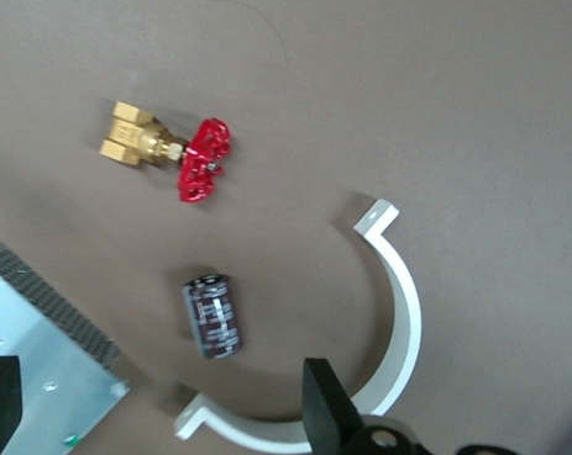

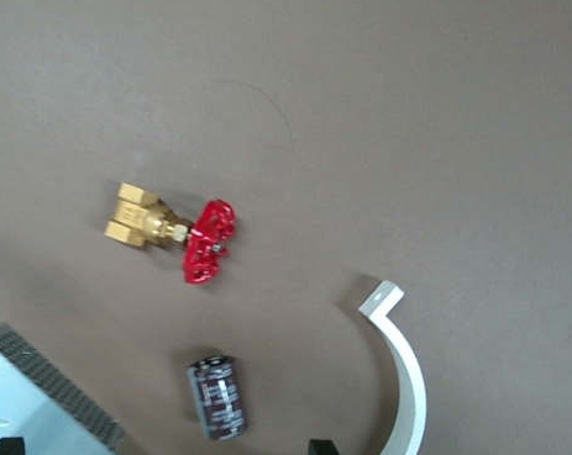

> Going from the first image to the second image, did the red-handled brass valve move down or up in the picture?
down
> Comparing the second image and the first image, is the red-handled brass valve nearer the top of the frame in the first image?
yes
